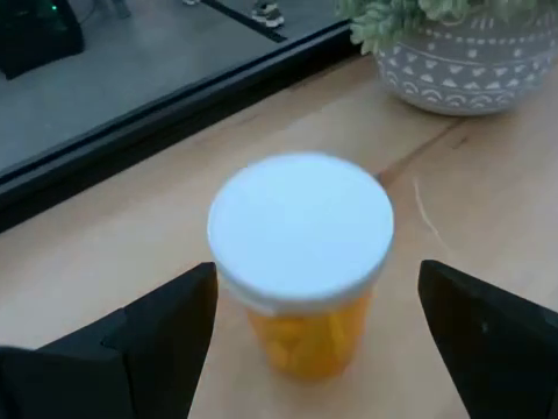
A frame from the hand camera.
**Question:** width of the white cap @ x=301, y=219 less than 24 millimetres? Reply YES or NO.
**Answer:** NO

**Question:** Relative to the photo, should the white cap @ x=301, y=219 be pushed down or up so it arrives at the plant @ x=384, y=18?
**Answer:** up

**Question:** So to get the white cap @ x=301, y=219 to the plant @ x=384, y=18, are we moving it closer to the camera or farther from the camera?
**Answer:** farther

